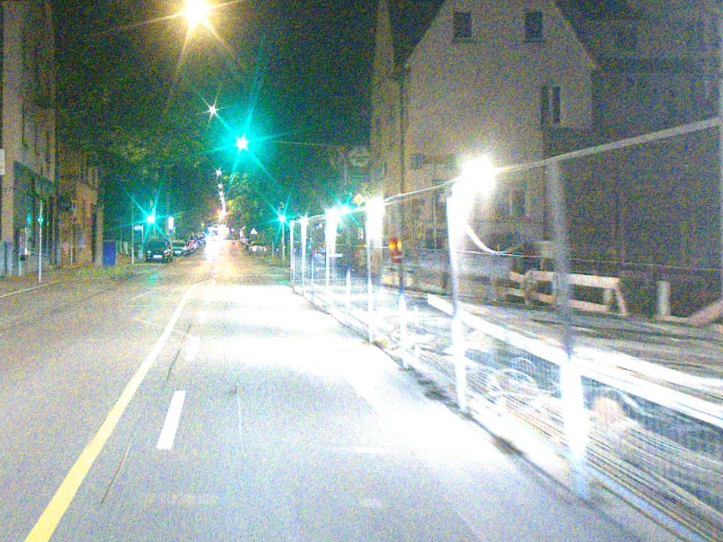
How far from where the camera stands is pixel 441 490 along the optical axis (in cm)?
742

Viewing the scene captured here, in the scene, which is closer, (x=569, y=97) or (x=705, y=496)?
(x=705, y=496)

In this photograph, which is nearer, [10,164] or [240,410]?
[240,410]

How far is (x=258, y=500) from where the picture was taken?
7021mm

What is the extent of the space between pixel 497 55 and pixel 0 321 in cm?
2607

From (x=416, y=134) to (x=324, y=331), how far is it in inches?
956

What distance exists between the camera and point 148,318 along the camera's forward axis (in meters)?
22.3

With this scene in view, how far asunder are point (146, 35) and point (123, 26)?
946 mm

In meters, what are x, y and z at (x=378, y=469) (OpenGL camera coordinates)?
(0.11, -1.29, -7.95)

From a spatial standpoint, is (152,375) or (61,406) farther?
(152,375)

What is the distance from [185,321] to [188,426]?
37.7 ft

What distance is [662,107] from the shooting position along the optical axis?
4580cm

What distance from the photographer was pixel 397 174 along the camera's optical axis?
155 ft

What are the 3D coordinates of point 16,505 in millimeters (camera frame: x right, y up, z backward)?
(-2028, -1321, -6704)

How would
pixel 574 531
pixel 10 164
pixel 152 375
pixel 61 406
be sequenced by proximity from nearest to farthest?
pixel 574 531 < pixel 61 406 < pixel 152 375 < pixel 10 164

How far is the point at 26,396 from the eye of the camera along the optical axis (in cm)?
1125

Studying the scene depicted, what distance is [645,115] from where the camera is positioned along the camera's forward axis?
4579cm

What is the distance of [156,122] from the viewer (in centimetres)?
4755

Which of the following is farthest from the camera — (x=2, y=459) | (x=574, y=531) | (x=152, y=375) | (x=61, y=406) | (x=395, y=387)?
(x=152, y=375)

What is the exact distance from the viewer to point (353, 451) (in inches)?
341

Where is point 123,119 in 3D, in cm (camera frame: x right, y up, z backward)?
(-958, 581, -4596)

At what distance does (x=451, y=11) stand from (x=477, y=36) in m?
1.33

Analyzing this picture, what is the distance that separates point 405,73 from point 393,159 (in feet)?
17.0
